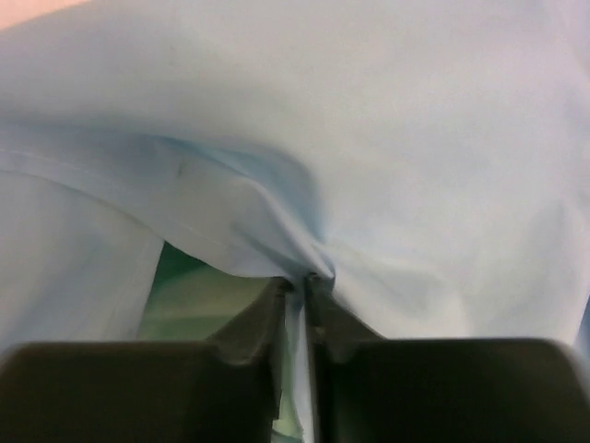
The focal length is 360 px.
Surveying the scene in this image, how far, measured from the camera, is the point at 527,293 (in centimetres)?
18.6

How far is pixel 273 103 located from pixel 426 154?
0.07m

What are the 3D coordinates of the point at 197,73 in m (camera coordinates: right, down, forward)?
(-0.036, -0.054, 0.130)

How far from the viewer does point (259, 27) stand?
0.14 metres

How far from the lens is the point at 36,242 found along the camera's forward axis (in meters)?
0.13

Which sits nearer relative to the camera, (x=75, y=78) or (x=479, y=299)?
(x=75, y=78)

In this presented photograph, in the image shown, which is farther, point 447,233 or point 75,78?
point 447,233

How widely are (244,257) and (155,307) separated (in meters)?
0.04

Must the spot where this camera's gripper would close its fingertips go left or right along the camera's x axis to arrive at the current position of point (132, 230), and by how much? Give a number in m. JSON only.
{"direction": "left", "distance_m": 0.063}

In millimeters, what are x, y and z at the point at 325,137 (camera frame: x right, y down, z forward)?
(11, -35, 147)

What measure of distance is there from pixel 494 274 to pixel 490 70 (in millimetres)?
99

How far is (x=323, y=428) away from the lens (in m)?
0.06

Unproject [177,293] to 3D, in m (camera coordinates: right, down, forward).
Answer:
(-0.047, 0.027, 0.139)

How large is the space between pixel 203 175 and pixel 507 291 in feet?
0.52

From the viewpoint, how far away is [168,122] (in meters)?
0.13

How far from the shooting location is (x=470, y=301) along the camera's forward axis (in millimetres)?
176

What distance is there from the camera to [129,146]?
5.40 inches

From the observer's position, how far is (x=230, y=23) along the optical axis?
0.439ft

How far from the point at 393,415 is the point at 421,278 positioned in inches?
5.69

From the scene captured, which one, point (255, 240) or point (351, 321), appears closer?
point (351, 321)

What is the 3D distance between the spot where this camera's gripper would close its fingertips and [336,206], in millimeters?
35

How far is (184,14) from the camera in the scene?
0.13 meters

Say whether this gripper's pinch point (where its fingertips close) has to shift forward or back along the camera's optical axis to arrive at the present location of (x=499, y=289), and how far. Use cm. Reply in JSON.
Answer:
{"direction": "forward", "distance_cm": 3.3}

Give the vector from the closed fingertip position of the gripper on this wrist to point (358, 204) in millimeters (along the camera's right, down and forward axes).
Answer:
(27, -31, 5)
